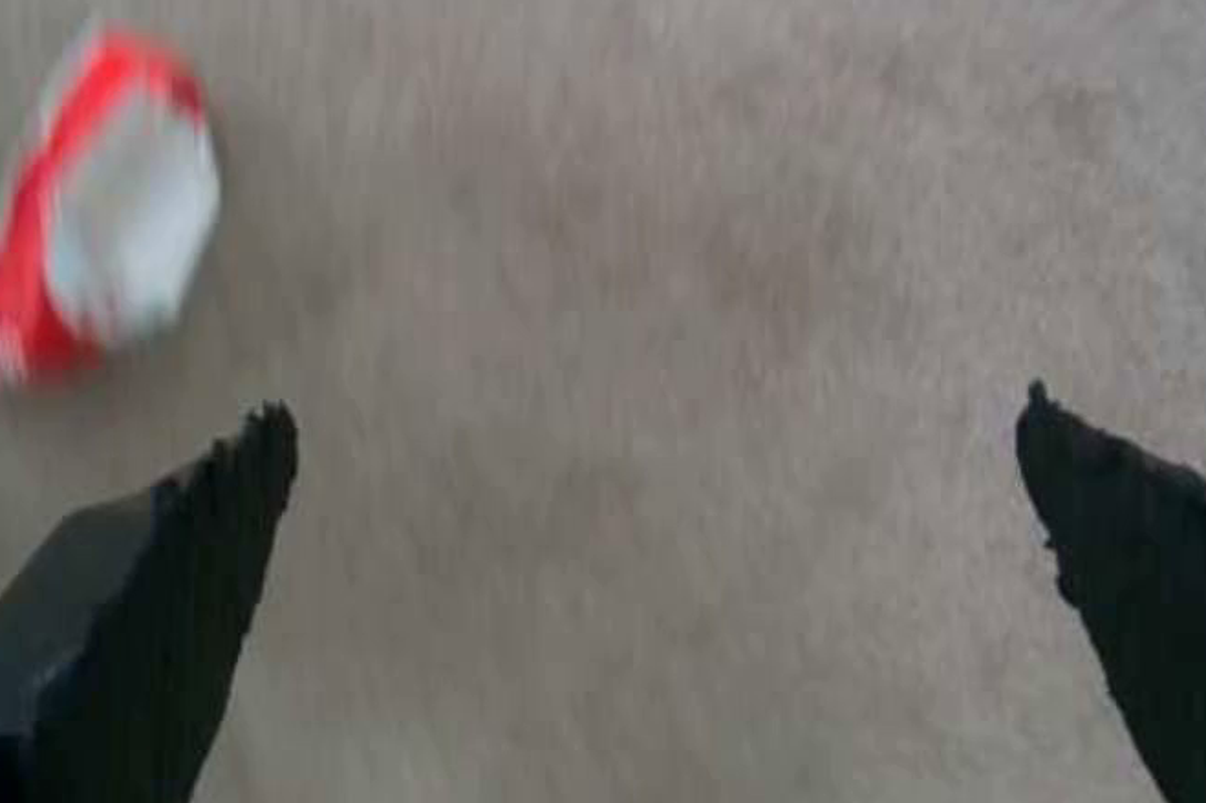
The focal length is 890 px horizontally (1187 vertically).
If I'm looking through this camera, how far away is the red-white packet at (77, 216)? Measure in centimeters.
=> ~42.0 cm
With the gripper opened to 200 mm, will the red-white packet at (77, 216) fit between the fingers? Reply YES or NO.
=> YES
